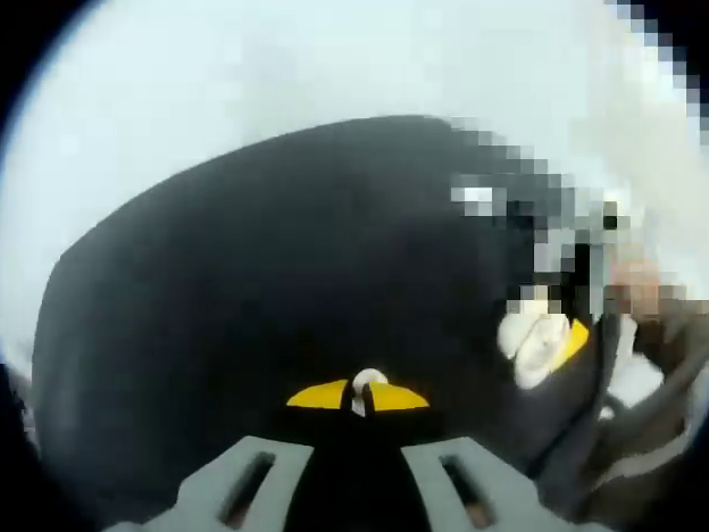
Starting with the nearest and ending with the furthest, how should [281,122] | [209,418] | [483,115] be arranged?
[209,418], [281,122], [483,115]

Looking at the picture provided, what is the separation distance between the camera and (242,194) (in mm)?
273

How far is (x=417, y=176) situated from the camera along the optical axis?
12.39 inches

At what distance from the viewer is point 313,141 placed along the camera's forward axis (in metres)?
0.404

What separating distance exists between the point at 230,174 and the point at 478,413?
1.349ft

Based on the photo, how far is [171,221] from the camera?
240 millimetres

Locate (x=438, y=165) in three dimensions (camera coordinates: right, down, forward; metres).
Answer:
(0.135, -0.165, 0.351)

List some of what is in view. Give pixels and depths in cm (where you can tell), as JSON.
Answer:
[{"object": "small white earphone", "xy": [369, 375]}, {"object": "dark tabletop", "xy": [248, 298], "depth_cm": 17.3}]

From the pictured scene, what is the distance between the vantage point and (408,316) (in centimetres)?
16.8

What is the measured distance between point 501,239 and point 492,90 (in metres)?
0.577

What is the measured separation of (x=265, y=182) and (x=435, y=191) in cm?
22.5

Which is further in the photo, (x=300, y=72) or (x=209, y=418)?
(x=300, y=72)

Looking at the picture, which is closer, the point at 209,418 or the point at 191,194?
the point at 209,418

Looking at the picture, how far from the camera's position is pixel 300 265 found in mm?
197

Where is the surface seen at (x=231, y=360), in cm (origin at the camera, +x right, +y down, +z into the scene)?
(-8.4, 6.3, 13.8)

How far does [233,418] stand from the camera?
11.2 centimetres

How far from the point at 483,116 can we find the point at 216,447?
86.0 centimetres

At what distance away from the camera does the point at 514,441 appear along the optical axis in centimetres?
10.1
